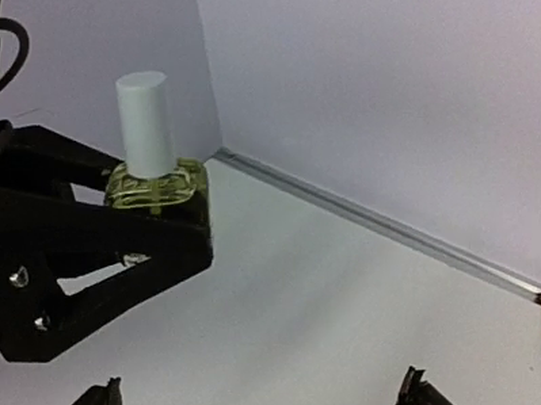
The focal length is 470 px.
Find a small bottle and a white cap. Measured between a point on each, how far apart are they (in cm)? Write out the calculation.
Small bottle: pixel (155, 180), depth ≈ 14.4 cm
White cap: pixel (145, 128), depth ≈ 13.1 cm
Offset across the image ≈ 1.5 cm
Depth offset = 14.4 - 13.1 = 1.3 cm
Straight-line distance = sqrt(offset across the image^2 + depth offset^2) = sqrt(1.5^2 + 1.3^2) = 2.0 cm
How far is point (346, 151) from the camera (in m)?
0.726
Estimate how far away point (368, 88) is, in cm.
62.9
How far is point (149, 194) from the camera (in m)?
0.145
